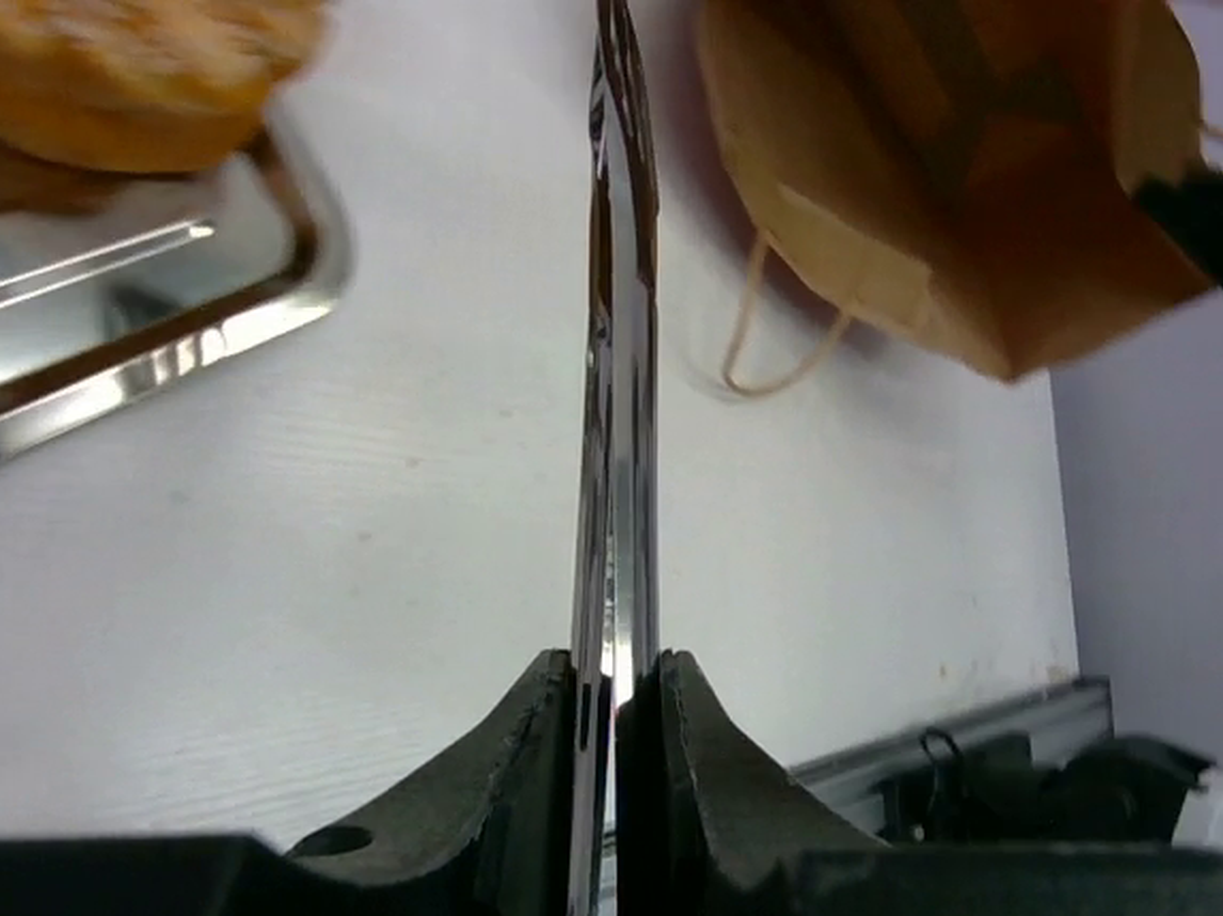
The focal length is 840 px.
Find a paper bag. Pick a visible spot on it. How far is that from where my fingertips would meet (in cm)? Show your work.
Where the fingertips would meet: at (629, 656), depth ≈ 14.8 cm
Paper bag: at (940, 159), depth ≈ 65.5 cm
Forward = object depth − fingertip depth = 65.5 − 14.8 = 50.7 cm
Right of the fingertips ≈ 21.8 cm
Down from the fingertips ≈ -31.0 cm
Distance = √(forward² + right² + down²) = √(50.7² + 21.8² + (-31.0)²) = 63.3 cm
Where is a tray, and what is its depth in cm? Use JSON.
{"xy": [122, 299], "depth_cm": 26.6}
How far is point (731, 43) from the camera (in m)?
0.444
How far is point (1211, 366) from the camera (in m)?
0.754
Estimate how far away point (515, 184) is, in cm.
38.0
